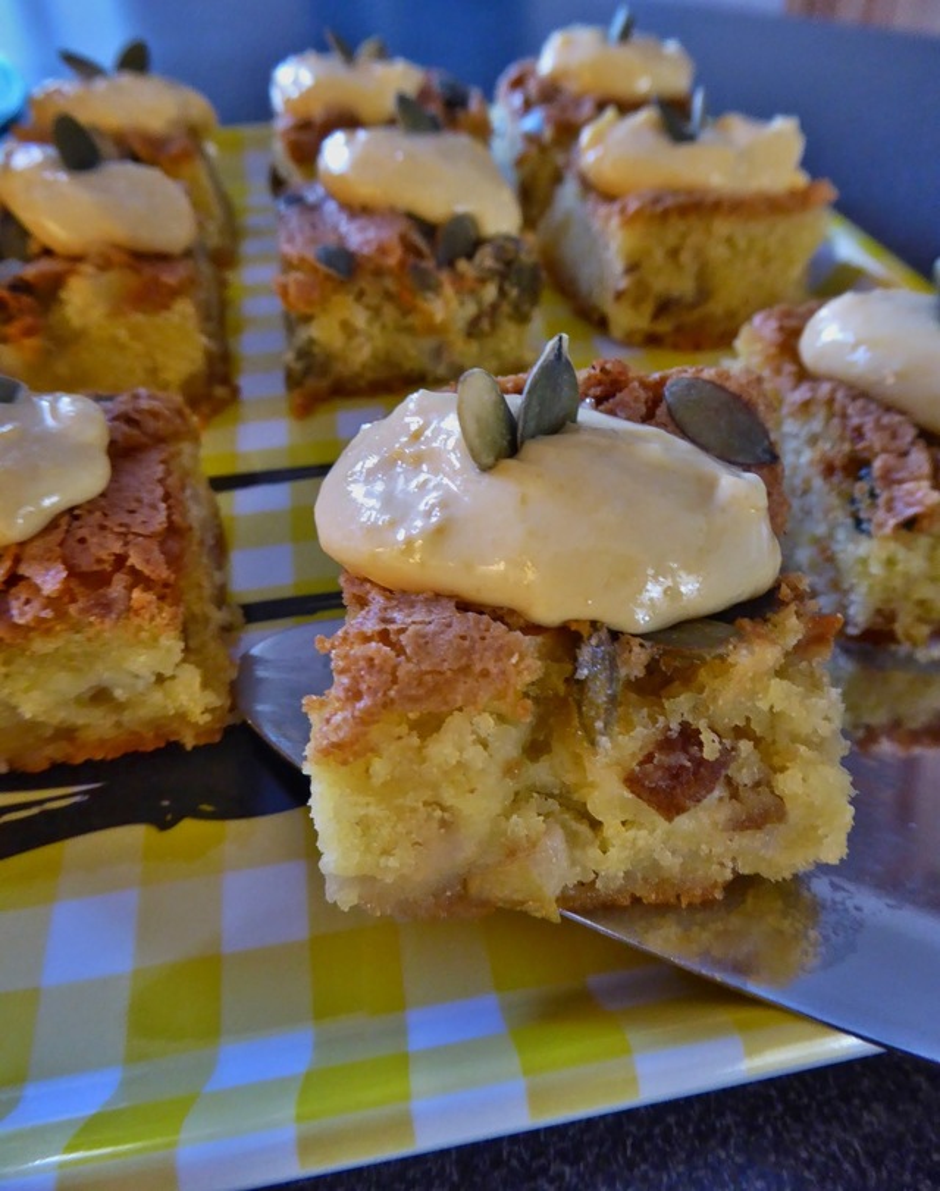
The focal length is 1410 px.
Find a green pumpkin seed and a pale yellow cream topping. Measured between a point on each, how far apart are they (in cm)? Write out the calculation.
Green pumpkin seed: at (597, 685), depth ≈ 15.0 cm
Pale yellow cream topping: at (550, 519), depth ≈ 15.2 cm
Gap across the image ≈ 1.8 cm
Depth gap = 15.2 − 15.0 = 0.2 cm
Total distance = √(gap across the image² + depth gap²) = √(1.8² + 0.2²) = 1.8 cm
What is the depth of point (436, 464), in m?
0.16
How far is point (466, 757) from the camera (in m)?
0.15
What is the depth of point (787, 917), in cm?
15.3
